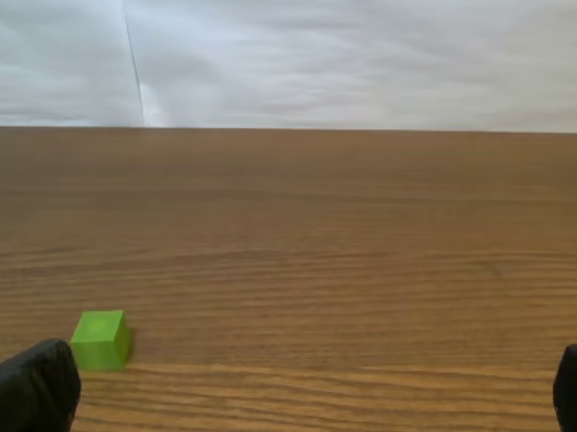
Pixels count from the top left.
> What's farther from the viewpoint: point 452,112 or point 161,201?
Point 452,112, by depth.
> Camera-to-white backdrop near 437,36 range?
Roughly 55.8 centimeters.
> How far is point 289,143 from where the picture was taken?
That's 59.7 centimeters.
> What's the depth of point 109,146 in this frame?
Point 109,146 sits about 59.8 centimeters away.
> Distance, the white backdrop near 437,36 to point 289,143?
Somewhere around 21.4 centimeters.
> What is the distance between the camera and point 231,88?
Estimated at 61.3 centimeters.
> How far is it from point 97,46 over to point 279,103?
About 22.7 centimeters, straight-line.
